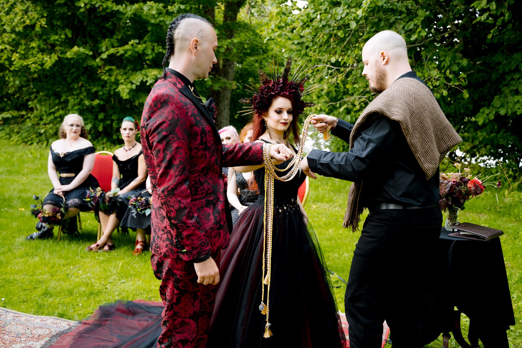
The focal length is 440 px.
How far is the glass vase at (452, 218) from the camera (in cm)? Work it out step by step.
Edges: (453, 208), (450, 231)
Real size ≈ 17.1 cm
Apparent size = √((453 − 450)² + (231 − 208)²) = 23 px
Depth = focal length × real size / apparent size = 440 × 17.1 / 23 = 327.1 cm
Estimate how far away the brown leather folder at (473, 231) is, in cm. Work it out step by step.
Edges: (451, 226), (503, 234)
Real size ≈ 36.1 cm
Apparent size = √((503 − 451)² + (234 − 226)²) = 53 px
Depth = focal length × real size / apparent size = 440 × 36.1 / 53 = 299.7 cm
